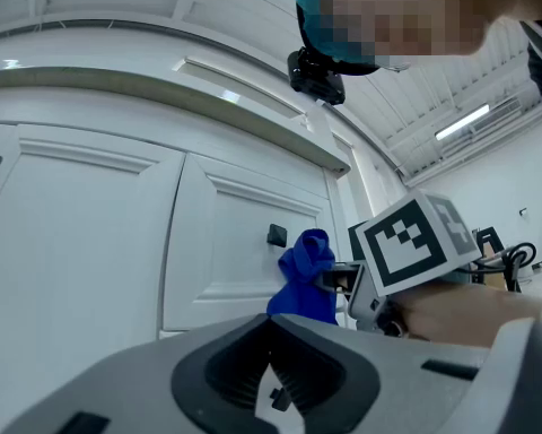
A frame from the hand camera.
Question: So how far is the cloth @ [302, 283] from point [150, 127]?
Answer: 30.9 centimetres.

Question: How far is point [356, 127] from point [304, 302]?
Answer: 320.0 centimetres.

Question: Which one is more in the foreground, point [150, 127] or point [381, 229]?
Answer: Point [381, 229].

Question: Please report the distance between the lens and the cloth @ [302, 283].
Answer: 20.8 centimetres.

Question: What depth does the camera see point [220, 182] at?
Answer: 23.4 centimetres.

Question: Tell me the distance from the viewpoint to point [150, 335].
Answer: 12.3 centimetres.

